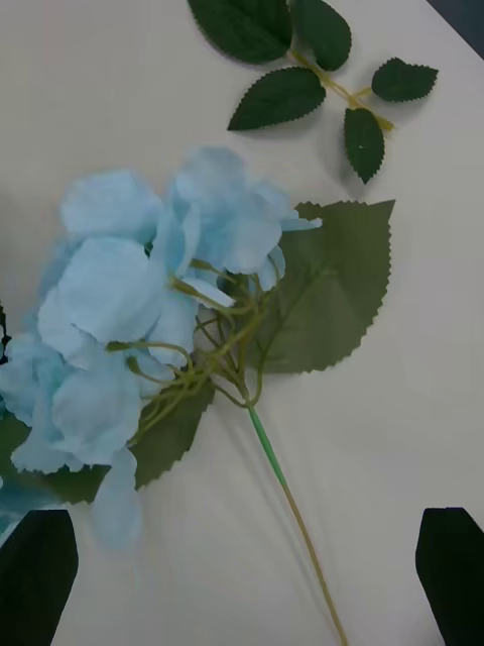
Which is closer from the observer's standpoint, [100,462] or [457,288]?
[100,462]

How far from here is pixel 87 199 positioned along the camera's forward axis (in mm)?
137

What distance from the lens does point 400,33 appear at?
24.0 centimetres

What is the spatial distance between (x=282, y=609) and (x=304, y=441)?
0.308 ft

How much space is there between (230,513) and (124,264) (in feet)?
0.505

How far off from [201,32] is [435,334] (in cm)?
22.3

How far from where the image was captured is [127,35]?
0.725 ft

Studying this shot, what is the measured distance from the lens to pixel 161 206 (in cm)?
14.7

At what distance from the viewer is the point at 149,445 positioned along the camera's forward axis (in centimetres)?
21.3

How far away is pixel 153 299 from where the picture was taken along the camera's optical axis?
141mm

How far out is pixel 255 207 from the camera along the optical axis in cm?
15.2

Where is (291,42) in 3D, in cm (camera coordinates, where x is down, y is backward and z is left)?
(-16.1, -22.4, -3.2)

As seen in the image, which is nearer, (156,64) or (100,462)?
(100,462)

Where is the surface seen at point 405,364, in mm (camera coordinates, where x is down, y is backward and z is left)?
(24, -233, -100)

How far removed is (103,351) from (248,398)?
9.9 centimetres

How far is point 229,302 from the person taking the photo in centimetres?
15.8

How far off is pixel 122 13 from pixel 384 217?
186 mm

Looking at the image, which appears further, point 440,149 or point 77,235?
point 440,149

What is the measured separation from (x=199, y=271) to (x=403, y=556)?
0.206 meters

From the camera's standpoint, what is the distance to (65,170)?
214 mm

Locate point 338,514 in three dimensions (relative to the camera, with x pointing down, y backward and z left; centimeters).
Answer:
(10.9, -22.5, -5.8)
